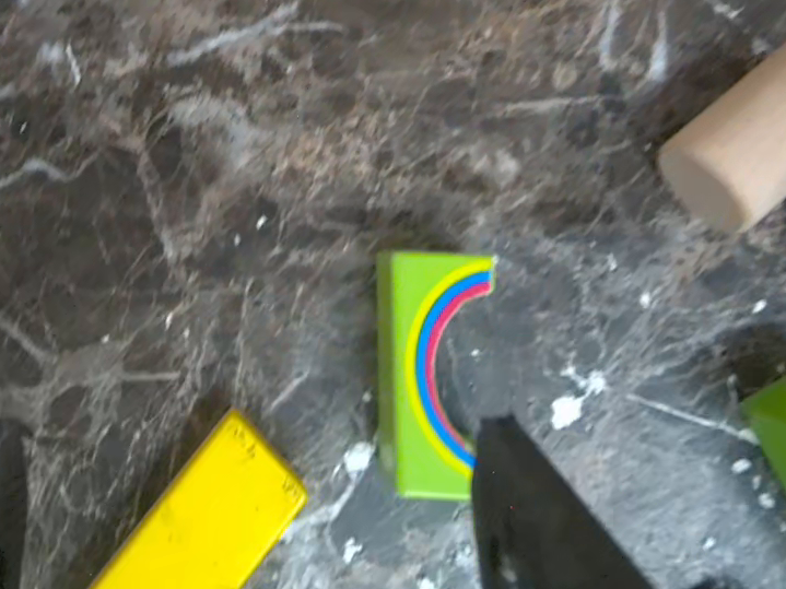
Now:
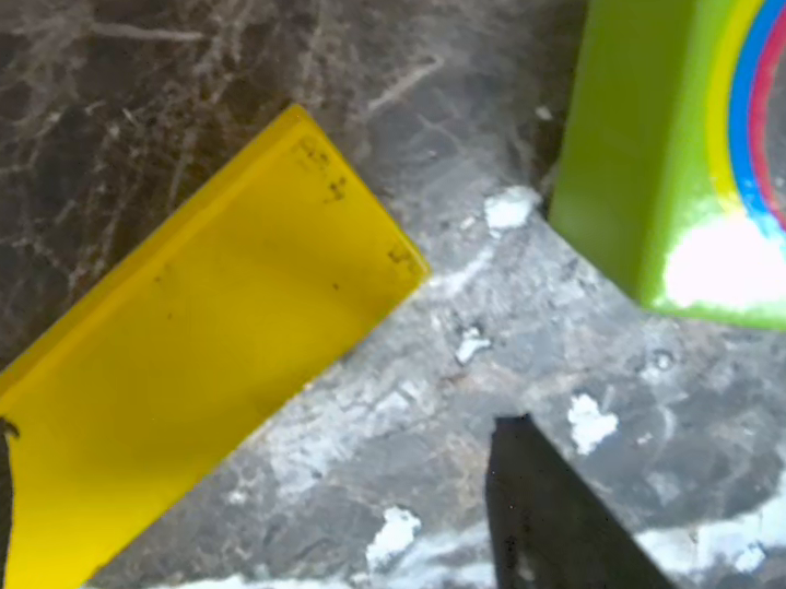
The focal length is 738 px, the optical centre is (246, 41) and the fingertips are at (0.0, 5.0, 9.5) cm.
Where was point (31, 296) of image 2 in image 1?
[94, 545]
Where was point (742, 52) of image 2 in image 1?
[417, 358]
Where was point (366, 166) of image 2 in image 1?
[276, 440]
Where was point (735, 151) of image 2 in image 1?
[425, 407]
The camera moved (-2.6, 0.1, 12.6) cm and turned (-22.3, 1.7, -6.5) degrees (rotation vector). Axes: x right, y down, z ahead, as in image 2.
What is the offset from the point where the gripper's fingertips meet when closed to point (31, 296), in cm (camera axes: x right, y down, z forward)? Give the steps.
Same point in image 1: (94, 545)
Lens distortion: small, but non-square pixels can throw off triangulation
Depth ≈ 12.3 cm
Right of the camera ≈ -3.6 cm
Down from the camera ≈ 4.0 cm
Offset = (right, down, depth) - fingertips = (-3.6, 4.0, 12.3) - (0.0, 5.0, 9.5) = (-3.6, -1.0, 2.8) cm
Would the fingertips close on that exact spot? no
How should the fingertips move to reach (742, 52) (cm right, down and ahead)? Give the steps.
Same point in image 1: (417, 358)
Lens distortion: small
Corrected for the turn = (417, 358) rotated by (22.3, -1.7, 6.5) degrees = (362, 67)
Parallax in x = 362 - 742 = -380 px
Pixels from centre = 362 - 246 = 116 px
Depth = (focal length × move right - pixels from centre × move ahead) / parallax = (738 × (-2.6) - 116 × 12.6) / (-380) = (-1918.8 - 1461.6) / (-380) = -3380.4 / (-380) = 8.9 cm
Right of the camera = (x - centre x) × depth / focal length = (742 - 246) × 8.9 / 738 = 6.0 cm
Down from the camera = (y - centre y) × depth / focal length = (52 - 41) × 8.9 / 738 = 0.1 cm
Offset = (right, down, depth) - fingertips = (6.0, 0.1, 8.9) - (0.0, 5.0, 9.5) = (6.0, -4.9, -0.6) cm
Would the fingertips close on that exact spot? no
